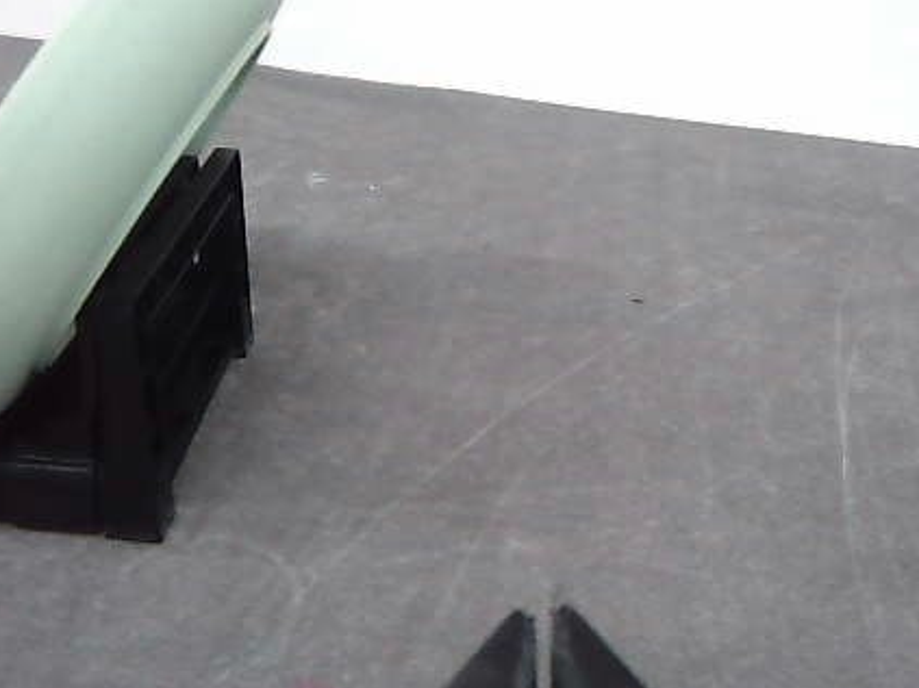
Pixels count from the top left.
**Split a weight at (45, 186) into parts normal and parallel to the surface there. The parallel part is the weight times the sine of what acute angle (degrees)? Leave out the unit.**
87

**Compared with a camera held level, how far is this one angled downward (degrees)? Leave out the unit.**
30

